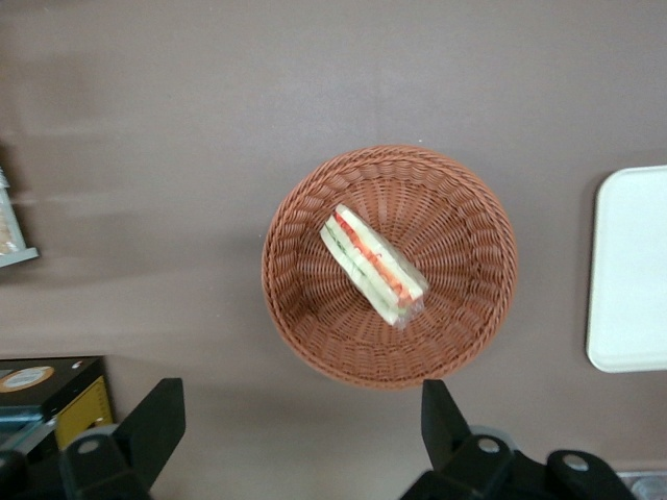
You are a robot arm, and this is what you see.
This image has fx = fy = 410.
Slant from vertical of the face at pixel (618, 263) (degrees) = 90°
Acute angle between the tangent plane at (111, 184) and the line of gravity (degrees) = 90°
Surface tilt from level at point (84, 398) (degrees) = 88°
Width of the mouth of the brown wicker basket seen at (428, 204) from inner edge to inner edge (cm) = 27.2 centimetres
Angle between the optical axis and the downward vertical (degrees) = 13°
